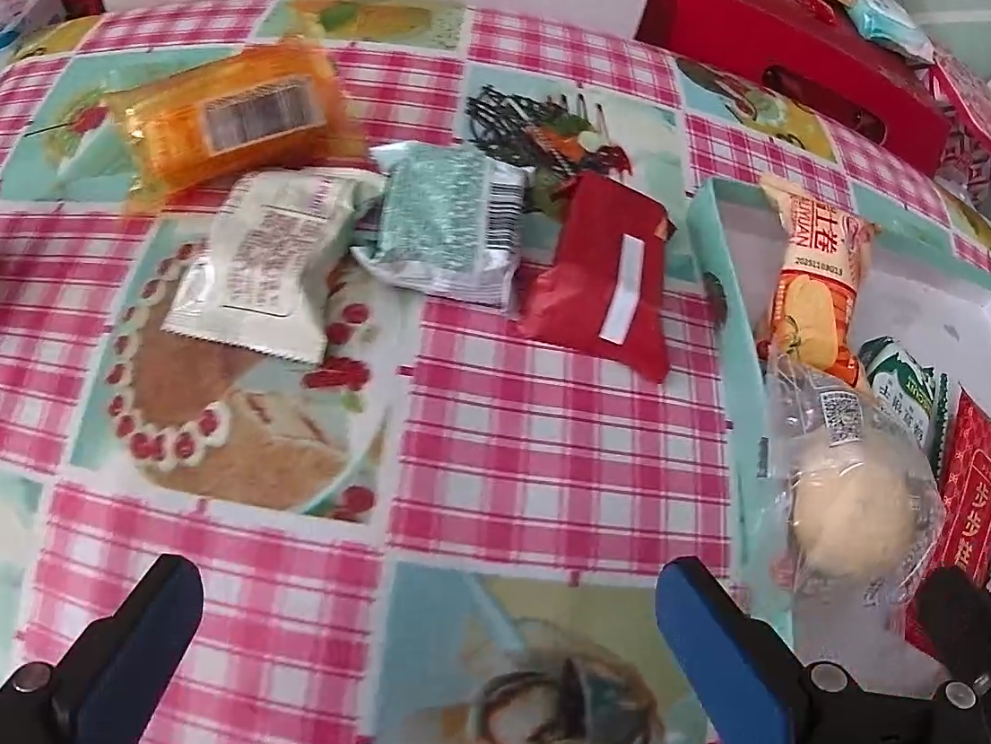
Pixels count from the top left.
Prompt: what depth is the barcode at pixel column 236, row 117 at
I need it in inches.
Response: Depth: 7.5 in.

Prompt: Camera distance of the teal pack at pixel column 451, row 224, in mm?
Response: 189 mm.

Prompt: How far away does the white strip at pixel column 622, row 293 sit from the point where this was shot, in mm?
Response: The depth is 184 mm.

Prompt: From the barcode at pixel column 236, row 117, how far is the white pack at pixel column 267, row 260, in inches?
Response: Estimated: 2.6 in.

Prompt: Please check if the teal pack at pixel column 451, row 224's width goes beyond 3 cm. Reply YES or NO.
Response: YES.

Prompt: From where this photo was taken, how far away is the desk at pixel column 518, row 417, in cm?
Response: Approximately 19.0 cm.

